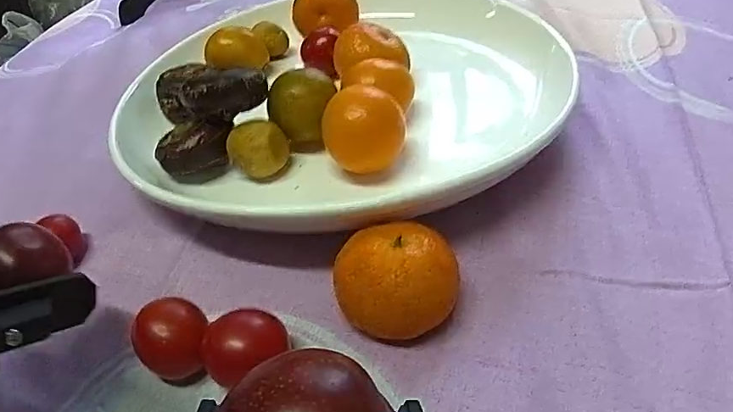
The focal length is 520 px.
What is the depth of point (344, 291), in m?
0.179
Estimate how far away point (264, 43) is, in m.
0.312
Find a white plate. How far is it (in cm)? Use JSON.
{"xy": [495, 74], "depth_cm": 27.3}
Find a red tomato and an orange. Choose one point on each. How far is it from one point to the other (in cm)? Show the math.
Red tomato: pixel (165, 334), depth ≈ 17.7 cm
Orange: pixel (395, 276), depth ≈ 16.8 cm
Gap across the image ≈ 8.1 cm
Depth gap = 17.7 - 16.8 = 0.9 cm
Straight-line distance = √(gap across the image² + depth gap²) = √(8.1² + 0.9²) = 8.1 cm
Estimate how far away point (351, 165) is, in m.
0.223
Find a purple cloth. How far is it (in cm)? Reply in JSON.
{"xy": [721, 322], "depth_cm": 15.8}
